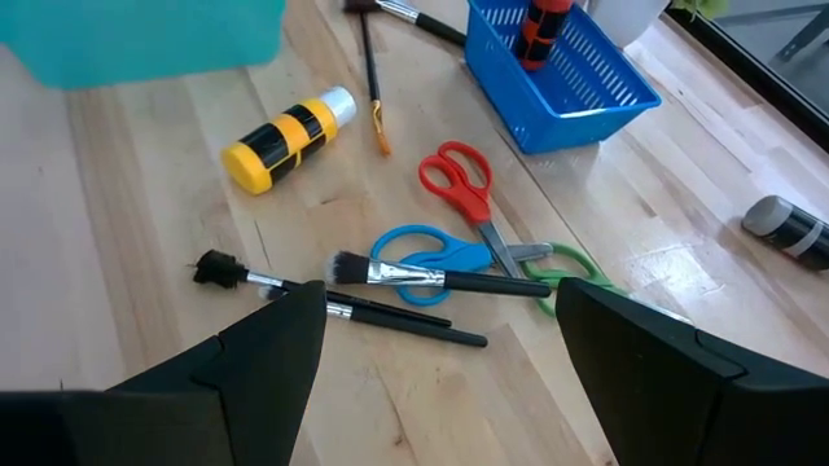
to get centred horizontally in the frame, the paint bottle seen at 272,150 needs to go right.
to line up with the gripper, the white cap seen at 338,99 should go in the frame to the right.
